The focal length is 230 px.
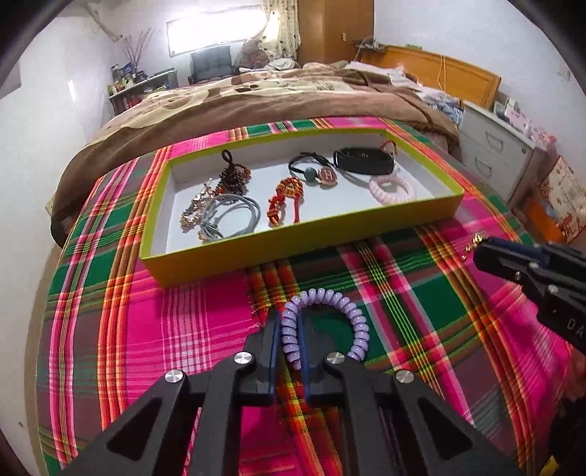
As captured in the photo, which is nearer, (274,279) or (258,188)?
(274,279)

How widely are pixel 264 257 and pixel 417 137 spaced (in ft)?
1.227

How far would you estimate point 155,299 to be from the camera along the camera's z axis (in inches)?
5.51

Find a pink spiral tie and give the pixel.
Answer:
[392, 188]

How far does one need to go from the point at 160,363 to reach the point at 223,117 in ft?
2.236

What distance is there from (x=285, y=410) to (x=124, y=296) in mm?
144

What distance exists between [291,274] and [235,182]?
0.113 metres

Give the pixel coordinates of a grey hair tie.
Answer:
(234, 216)

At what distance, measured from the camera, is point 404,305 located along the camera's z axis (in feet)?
0.441

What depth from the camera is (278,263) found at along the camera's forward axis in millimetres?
158

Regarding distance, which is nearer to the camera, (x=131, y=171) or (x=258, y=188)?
(x=258, y=188)

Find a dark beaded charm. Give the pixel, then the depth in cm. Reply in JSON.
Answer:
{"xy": [232, 174], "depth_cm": 20.1}

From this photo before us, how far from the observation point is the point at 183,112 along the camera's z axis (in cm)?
57.3

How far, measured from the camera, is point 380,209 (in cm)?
14.4

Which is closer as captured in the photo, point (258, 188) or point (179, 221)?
point (179, 221)

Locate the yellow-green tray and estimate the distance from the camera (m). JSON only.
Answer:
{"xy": [293, 249], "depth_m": 0.152}

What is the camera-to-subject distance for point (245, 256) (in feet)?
0.468

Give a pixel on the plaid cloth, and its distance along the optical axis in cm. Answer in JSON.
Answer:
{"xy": [146, 329], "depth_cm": 12.5}

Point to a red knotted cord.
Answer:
(296, 208)

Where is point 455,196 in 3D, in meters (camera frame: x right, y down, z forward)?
(0.150, -0.054, 0.160)

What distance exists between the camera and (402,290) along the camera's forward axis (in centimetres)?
14.1

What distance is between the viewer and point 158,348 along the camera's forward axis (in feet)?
0.387

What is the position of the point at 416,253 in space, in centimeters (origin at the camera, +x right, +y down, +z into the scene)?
(10.0, -0.2, 16.0)
